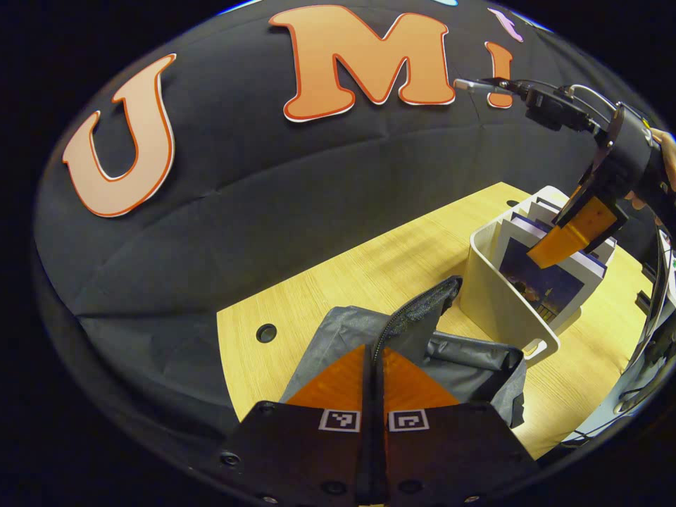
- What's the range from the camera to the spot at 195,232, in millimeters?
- about 382 millimeters
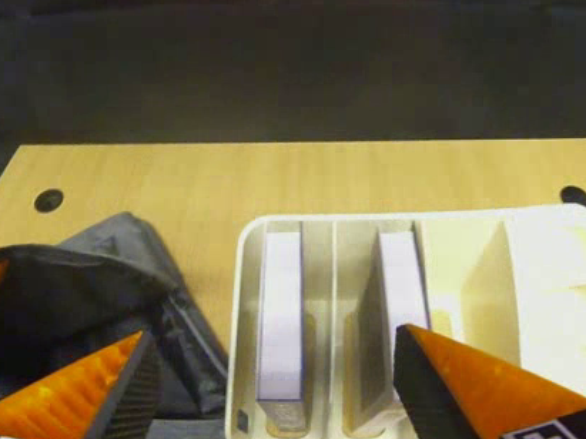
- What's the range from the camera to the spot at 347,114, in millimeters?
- about 705 millimeters
